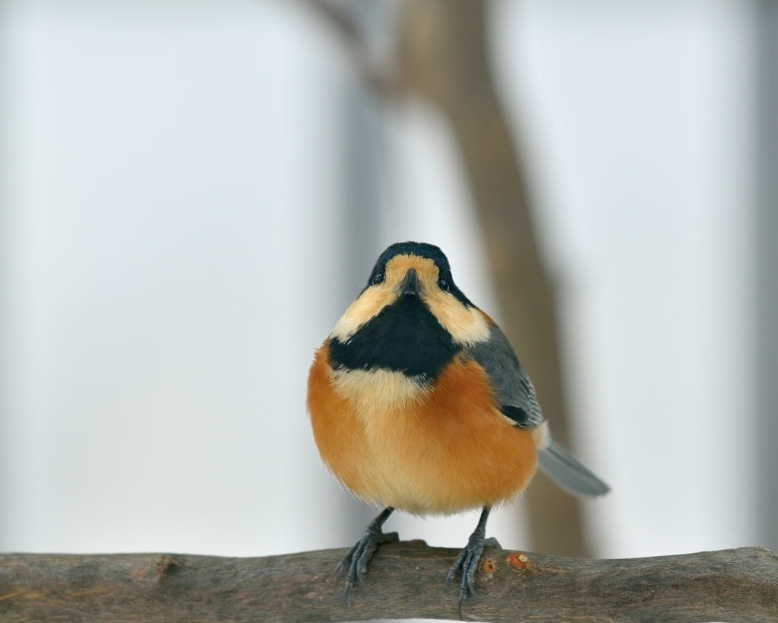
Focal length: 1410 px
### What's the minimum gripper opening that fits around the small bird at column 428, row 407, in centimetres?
5.7 cm

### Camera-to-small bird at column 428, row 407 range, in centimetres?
36.2 cm

